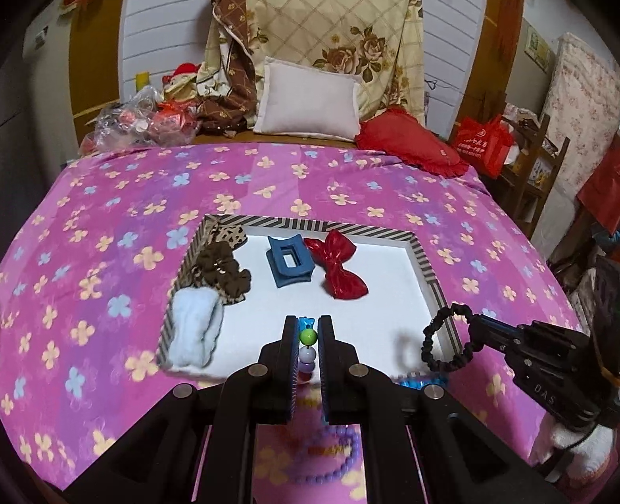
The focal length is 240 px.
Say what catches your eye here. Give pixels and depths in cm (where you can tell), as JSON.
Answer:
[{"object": "bead bracelet", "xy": [308, 337]}, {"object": "tray", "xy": [422, 255], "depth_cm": 34.3}, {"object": "bed", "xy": [110, 215], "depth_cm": 35.3}]

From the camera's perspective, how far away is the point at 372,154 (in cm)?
67.6

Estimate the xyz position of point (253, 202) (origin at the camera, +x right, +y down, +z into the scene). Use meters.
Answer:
(-0.097, -0.085, 0.410)

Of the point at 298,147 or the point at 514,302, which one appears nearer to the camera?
the point at 514,302

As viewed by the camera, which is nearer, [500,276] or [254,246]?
[254,246]

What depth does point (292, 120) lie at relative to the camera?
0.791 meters

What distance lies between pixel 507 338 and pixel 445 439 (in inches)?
6.28

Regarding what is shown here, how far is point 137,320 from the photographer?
23.5 centimetres

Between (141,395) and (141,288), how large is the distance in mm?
142

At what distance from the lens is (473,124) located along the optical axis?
3.353 feet

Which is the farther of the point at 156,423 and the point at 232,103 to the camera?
the point at 232,103

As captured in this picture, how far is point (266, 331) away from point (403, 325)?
0.171 metres

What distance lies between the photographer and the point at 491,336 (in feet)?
0.490

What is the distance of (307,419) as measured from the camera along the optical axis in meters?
0.196

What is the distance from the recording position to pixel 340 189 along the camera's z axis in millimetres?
505

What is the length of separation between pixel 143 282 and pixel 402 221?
0.459 m

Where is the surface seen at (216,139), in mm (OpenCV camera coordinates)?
(-321, -389, 734)

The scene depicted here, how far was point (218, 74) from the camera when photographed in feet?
2.310
